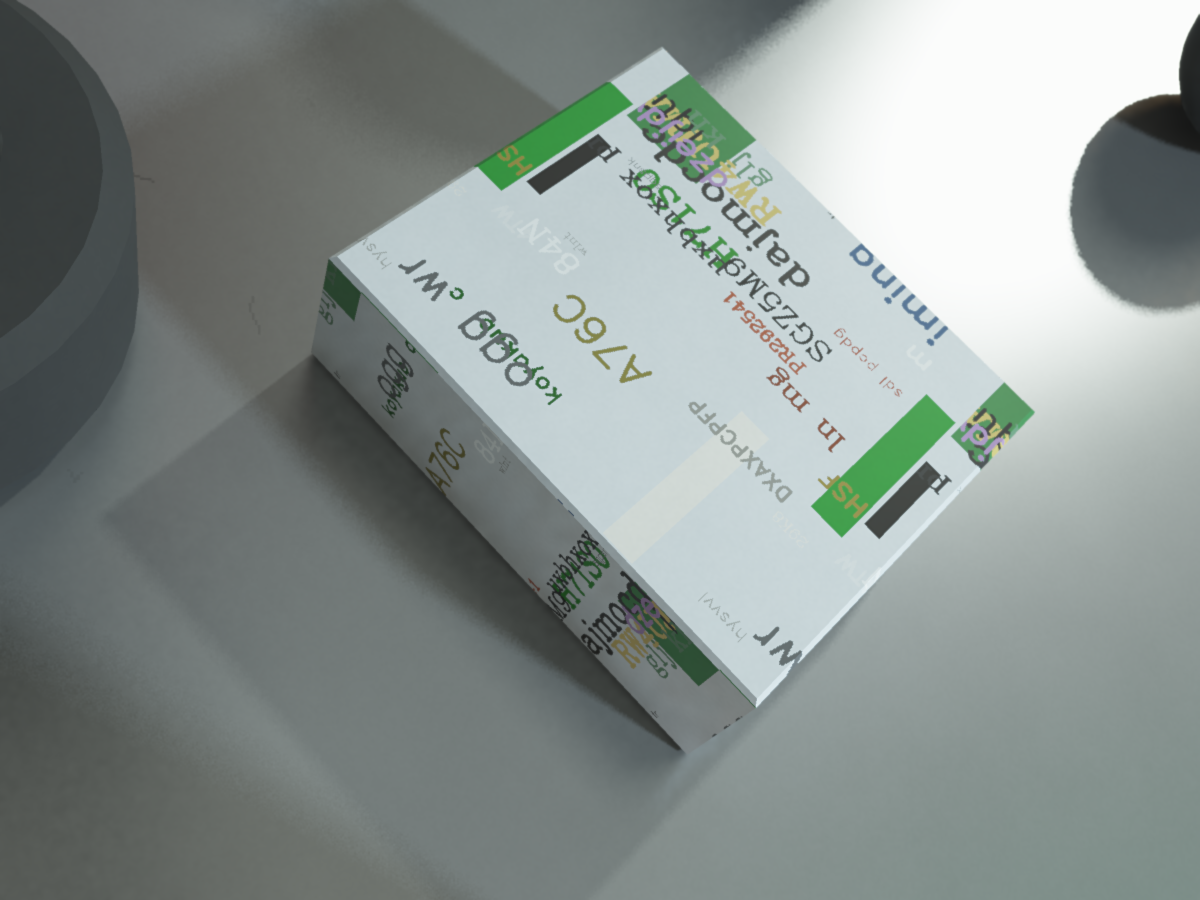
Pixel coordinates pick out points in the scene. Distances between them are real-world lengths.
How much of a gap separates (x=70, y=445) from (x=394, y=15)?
10.4cm

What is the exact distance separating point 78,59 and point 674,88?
0.304 feet

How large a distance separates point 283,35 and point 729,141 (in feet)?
0.277

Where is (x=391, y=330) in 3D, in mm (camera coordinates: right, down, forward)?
(-30, -17, 192)

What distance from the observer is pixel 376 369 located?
0.204 metres

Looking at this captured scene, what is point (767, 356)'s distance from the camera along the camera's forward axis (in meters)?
0.206

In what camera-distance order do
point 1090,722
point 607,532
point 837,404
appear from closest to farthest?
1. point 607,532
2. point 837,404
3. point 1090,722

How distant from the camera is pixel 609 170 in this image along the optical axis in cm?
21.3

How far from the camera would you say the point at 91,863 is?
0.177m

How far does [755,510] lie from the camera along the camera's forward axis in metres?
0.194

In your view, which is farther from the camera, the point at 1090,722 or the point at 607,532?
the point at 1090,722

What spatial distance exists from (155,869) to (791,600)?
0.306ft

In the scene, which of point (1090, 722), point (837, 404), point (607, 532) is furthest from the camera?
point (1090, 722)

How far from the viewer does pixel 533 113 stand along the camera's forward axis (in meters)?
0.252

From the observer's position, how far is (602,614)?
0.198 metres

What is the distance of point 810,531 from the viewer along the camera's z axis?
7.69 inches

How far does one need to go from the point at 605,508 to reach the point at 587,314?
3.1 centimetres

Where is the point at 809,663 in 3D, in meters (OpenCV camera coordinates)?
(0.034, 0.035, 0.219)

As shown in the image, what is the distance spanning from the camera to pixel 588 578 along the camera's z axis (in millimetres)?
194

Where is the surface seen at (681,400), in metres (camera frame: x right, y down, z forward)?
(0.012, -0.007, 0.199)

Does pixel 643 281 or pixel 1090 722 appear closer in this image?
pixel 643 281

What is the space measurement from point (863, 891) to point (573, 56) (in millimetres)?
160
